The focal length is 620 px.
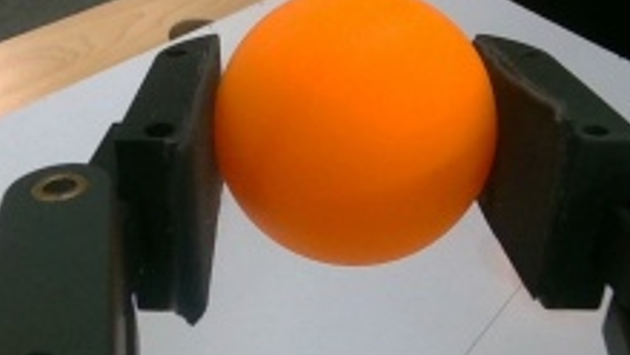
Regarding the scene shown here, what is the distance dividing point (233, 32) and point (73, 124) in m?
0.153

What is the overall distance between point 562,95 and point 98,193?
0.064 metres

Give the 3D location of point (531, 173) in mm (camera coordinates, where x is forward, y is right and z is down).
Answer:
(91, 31, -1)

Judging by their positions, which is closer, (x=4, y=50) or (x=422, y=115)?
(x=422, y=115)

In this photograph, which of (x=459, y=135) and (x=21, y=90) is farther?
(x=21, y=90)

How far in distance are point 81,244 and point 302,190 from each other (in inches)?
1.45

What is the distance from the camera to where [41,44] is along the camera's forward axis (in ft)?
1.583

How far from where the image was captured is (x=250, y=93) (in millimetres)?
96

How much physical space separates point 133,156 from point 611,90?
504mm

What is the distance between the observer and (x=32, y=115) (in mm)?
395

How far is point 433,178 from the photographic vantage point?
0.309 feet

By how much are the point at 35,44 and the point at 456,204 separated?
1.527ft

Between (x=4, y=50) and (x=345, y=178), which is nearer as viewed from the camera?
(x=345, y=178)

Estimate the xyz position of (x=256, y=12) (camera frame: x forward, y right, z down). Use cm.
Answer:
(51.3, -4.9, -13.8)

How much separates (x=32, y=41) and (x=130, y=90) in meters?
0.123

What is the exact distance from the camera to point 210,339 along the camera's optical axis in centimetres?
30.5

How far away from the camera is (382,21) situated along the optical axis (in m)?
0.095

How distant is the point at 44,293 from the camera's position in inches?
2.35

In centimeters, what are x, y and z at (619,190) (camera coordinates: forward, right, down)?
(8.3, 4.0, 0.2)

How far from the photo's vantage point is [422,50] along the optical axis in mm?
94

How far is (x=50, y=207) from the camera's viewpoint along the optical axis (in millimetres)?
71
